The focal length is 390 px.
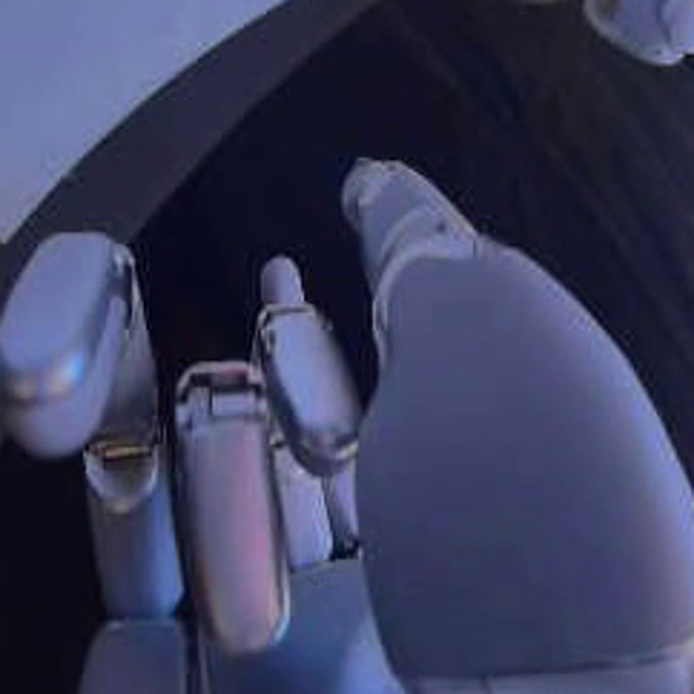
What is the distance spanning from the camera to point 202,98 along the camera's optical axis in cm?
24.5

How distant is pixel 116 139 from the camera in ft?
0.627

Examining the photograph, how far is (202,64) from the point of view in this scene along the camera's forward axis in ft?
0.723

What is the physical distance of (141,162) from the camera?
0.744 feet

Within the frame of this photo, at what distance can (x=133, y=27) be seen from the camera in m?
0.143

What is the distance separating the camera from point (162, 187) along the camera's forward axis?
26.9cm

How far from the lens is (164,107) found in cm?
21.5

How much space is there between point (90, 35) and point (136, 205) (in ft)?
0.438

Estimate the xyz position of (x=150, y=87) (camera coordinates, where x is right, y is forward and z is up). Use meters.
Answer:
(-0.112, 0.182, 0.113)

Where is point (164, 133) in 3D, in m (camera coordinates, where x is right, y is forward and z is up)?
(-0.126, 0.232, 0.113)

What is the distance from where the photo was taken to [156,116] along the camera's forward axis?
0.696ft

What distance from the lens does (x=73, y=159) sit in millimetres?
160

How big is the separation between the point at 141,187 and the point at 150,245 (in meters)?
0.046

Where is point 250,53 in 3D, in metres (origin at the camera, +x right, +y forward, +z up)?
(-0.078, 0.260, 0.179)

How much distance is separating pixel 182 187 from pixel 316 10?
0.173 metres

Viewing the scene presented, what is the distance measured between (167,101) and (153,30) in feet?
0.197
